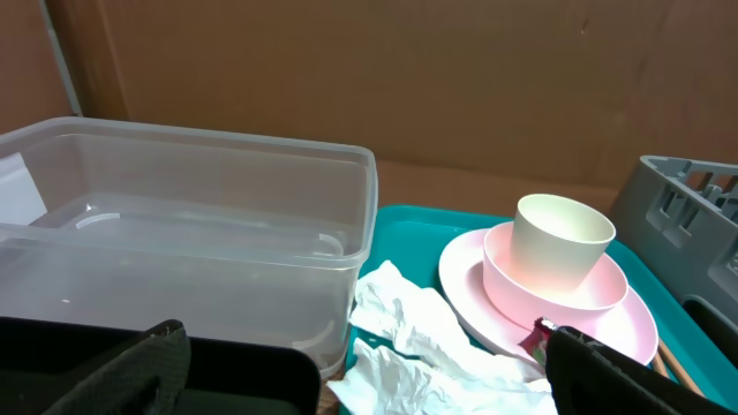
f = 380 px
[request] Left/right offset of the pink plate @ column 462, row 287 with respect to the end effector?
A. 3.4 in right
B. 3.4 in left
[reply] A
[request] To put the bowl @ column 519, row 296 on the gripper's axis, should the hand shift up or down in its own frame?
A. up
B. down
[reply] B
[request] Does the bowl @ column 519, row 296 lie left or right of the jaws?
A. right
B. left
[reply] A
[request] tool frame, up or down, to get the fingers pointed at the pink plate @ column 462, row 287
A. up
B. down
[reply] B
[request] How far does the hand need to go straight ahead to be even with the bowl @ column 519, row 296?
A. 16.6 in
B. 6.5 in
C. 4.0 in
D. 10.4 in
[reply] B
